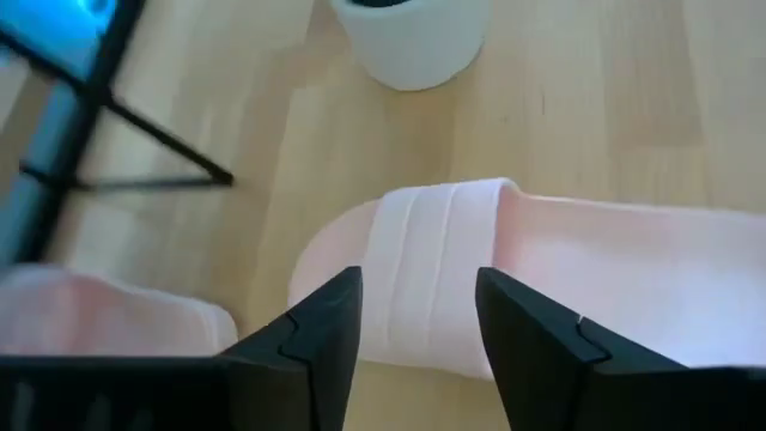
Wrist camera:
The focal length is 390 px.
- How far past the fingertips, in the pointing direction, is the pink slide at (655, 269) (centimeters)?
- roughly 8.9 cm
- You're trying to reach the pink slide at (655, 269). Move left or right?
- right
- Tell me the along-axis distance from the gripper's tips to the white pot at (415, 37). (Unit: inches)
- roughly 6.7 in
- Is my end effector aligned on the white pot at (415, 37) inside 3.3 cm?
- no
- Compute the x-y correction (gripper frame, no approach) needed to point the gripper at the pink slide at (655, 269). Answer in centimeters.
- 13.4 cm right / 4.1 cm down
